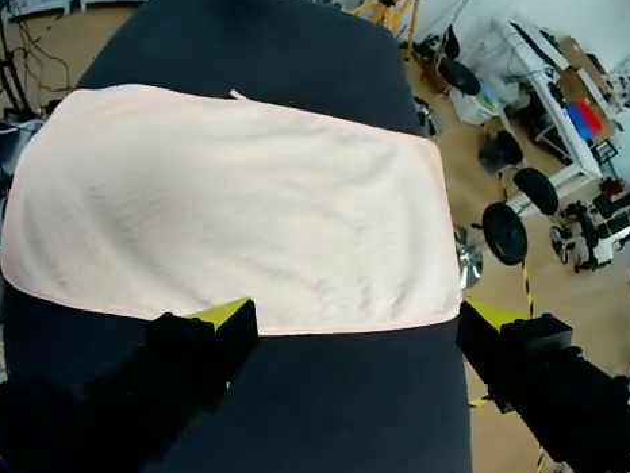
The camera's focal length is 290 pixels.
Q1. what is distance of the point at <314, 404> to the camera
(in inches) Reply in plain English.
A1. Measured from the camera, the point at <314, 404> is 11.7 in away.

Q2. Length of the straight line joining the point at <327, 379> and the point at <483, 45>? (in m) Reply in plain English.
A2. Straight-line distance, the point at <327, 379> to the point at <483, 45>: 2.426 m.

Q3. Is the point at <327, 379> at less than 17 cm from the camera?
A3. No.

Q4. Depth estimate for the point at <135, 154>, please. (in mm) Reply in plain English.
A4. The point at <135, 154> lies at roughly 338 mm from the camera.

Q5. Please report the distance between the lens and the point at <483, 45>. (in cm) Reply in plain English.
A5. The depth of the point at <483, 45> is 155.8 cm.

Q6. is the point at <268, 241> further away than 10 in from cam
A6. Yes.

